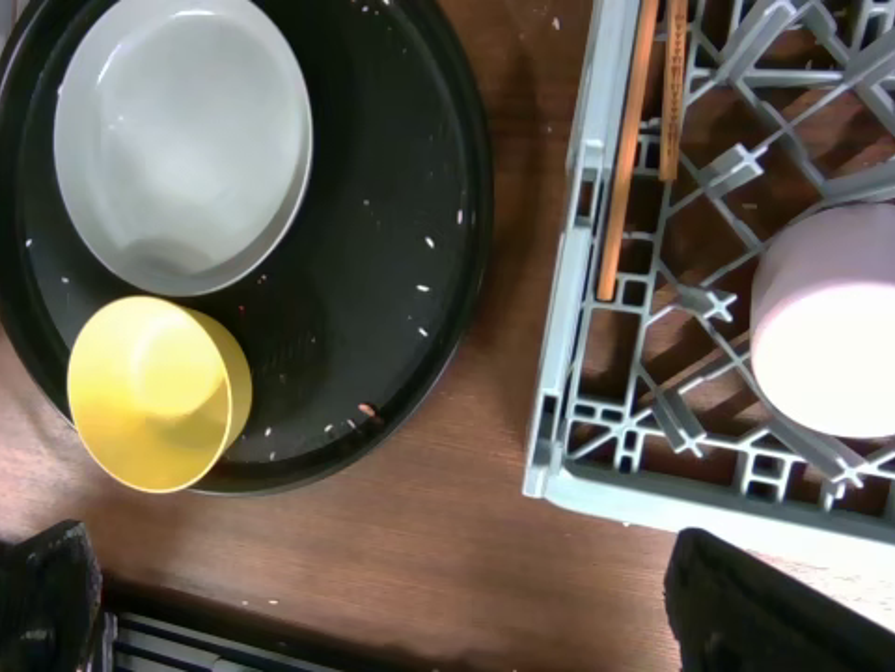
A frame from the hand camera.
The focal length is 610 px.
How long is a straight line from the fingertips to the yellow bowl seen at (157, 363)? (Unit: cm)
35.1
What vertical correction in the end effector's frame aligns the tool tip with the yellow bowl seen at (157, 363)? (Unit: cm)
down 11.7
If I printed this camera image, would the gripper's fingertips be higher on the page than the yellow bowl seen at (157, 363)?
no
